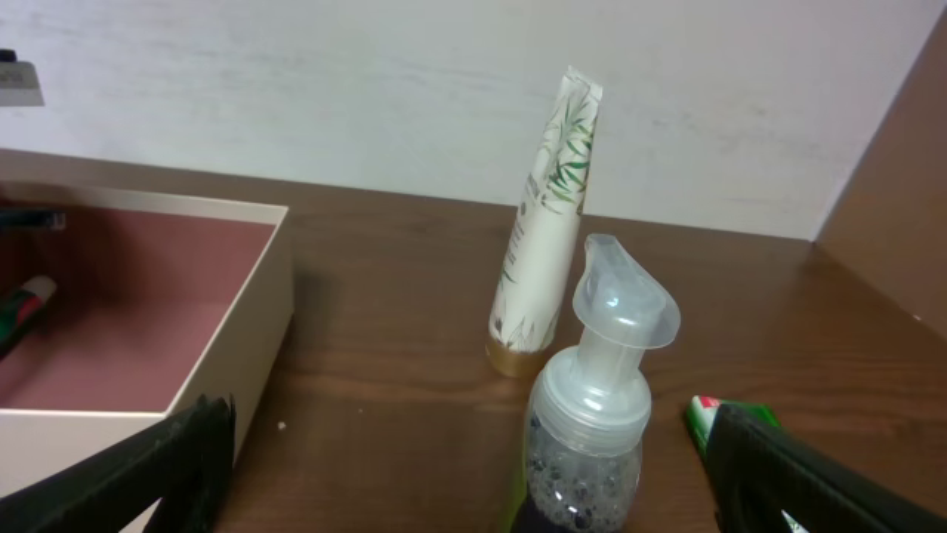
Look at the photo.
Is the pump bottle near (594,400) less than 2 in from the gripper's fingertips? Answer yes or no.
no
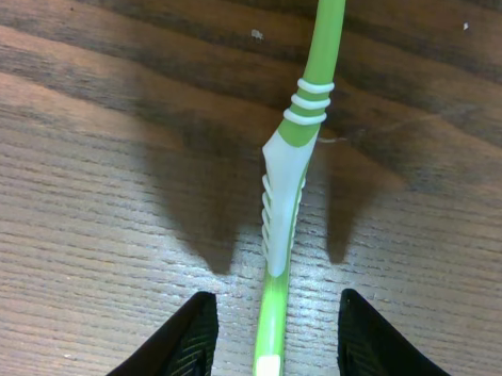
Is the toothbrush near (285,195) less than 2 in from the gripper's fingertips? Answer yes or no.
yes
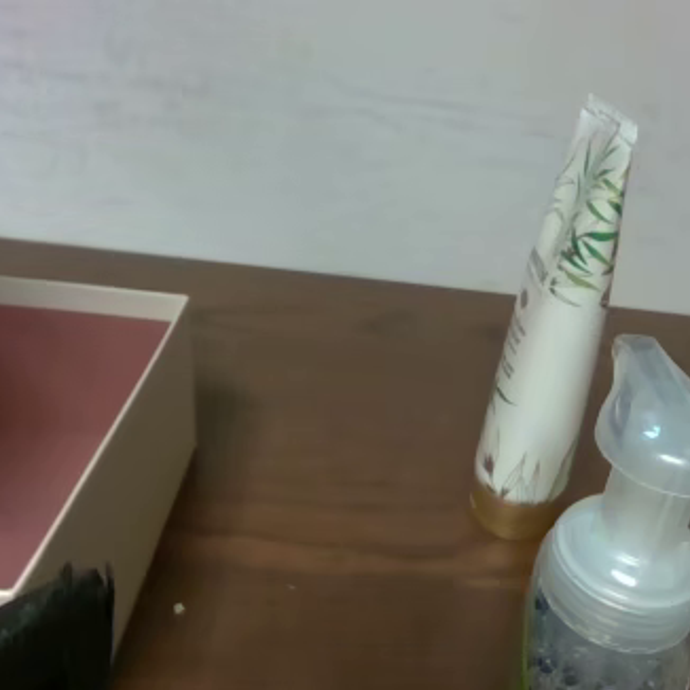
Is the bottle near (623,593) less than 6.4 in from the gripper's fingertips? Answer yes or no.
yes
